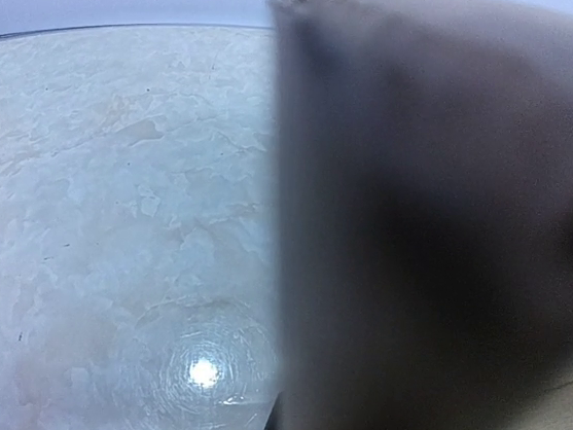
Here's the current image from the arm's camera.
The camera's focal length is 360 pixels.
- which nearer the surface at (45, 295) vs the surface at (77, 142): The surface at (45, 295)
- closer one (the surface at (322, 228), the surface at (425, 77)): The surface at (322, 228)
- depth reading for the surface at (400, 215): 24.8 centimetres
